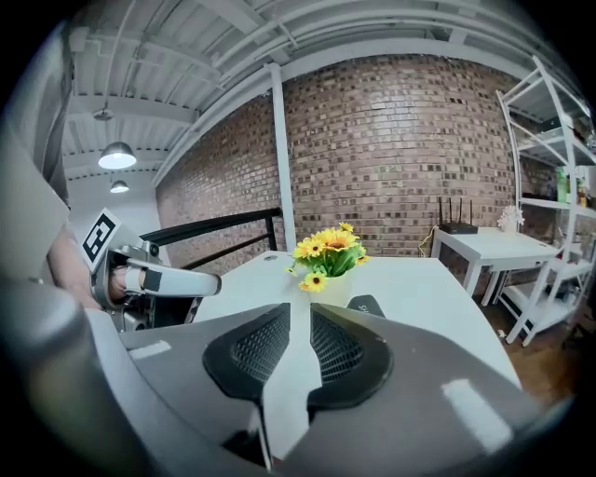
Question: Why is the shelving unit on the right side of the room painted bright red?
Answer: The shelving unit isn't red; it is white.

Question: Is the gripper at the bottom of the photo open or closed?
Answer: The gripper is open, with a gap between its two dark textured fingers.

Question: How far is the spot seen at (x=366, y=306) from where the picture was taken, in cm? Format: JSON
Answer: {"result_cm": 21.5}

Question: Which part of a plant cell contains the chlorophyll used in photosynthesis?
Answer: The chloroplast

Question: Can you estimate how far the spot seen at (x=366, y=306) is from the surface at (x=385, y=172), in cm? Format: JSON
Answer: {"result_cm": 107.0}

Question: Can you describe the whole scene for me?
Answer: A wide-angle view looks past a gripper's dark fingers toward artificial-looking flowers in a pale pot on a white table, with another gripper-like device held at the left. Behind them is a brick wall, along with a smaller white table and a white shelving unit on the right. Lamps hang from a pale ceiling with exposed beams and pipes.

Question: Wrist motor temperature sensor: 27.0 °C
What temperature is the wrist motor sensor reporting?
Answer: The wrist motor sensor is reporting 27.0 °C.

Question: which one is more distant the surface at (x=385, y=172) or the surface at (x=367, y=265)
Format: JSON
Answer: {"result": "surface at (x=385, y=172)"}

